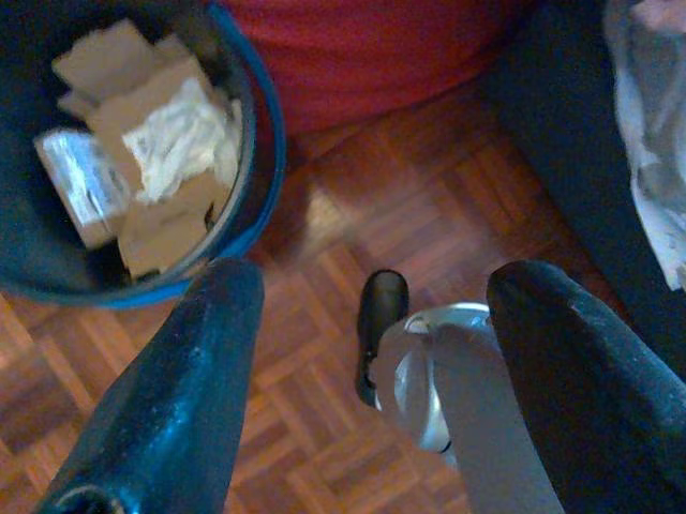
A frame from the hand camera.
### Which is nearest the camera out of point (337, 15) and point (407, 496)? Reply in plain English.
Point (337, 15) is the nearer one.

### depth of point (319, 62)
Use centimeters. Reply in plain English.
Around 44.3cm.

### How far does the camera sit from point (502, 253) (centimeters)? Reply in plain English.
64.6cm.

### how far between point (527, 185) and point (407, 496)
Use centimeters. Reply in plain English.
Looks like 50.9cm.

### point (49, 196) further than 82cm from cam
no

